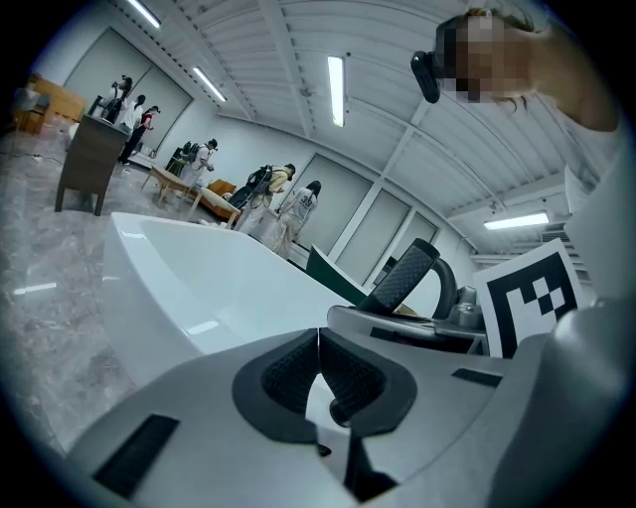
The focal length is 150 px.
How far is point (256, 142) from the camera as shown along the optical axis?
3348 mm

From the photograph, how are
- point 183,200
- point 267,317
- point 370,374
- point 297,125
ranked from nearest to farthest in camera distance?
point 370,374, point 267,317, point 183,200, point 297,125

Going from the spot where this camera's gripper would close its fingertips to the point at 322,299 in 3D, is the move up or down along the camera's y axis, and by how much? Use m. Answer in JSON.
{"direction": "down", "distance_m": 0.204}

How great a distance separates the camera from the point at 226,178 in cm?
345.7

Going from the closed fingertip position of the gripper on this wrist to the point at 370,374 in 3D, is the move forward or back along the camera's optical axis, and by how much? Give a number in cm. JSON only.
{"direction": "back", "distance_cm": 2.9}

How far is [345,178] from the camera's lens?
322.9 cm

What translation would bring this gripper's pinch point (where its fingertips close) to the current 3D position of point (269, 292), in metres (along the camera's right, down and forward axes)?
(-0.288, 0.166, 0.723)

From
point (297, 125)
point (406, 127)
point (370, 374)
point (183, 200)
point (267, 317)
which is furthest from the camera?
point (297, 125)

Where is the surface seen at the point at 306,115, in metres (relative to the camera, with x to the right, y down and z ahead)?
(-0.230, -2.811, 2.371)

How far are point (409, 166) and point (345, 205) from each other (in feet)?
5.125

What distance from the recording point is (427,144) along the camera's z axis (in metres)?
1.649

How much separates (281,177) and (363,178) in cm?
204.3

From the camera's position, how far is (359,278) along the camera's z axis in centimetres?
322.3

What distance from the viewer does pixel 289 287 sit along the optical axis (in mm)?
842

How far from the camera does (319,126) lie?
269.9 cm

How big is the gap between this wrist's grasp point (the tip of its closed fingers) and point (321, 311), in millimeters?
770

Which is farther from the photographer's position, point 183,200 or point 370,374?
point 183,200

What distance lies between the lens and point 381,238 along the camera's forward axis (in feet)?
10.293

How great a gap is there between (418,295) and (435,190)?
7.412 feet

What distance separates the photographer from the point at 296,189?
11.041 feet

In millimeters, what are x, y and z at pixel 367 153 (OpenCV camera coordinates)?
(1054, -2181, 2773)

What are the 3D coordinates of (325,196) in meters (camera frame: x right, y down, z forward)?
(0.170, -1.326, 3.301)

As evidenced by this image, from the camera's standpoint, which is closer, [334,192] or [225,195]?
[225,195]

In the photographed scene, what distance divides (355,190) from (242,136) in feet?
11.760

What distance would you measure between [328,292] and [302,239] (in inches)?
103.96

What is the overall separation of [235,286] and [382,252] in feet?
9.890

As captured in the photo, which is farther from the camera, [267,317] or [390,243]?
[390,243]
